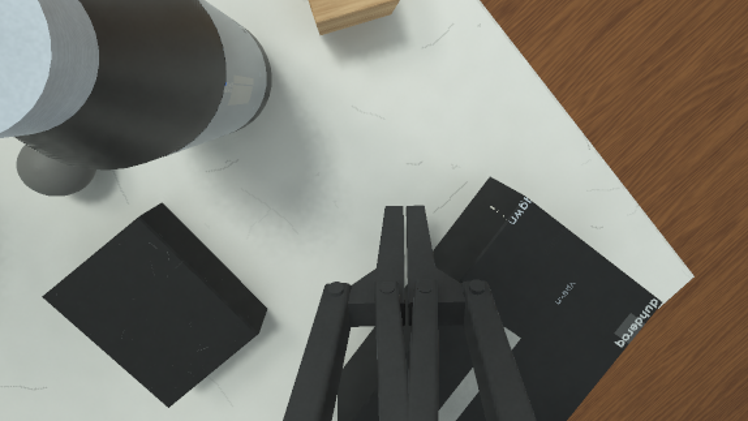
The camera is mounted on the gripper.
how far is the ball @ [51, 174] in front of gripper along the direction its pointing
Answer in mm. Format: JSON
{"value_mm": 11}
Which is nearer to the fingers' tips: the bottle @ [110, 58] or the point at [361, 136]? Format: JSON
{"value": "point at [361, 136]"}
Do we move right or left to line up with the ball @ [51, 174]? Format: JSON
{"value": "left"}
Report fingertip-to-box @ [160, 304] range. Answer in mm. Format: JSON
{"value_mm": 110}
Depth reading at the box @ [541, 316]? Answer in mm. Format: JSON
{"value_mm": 186}
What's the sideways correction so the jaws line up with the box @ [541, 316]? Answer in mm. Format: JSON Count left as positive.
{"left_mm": -58}
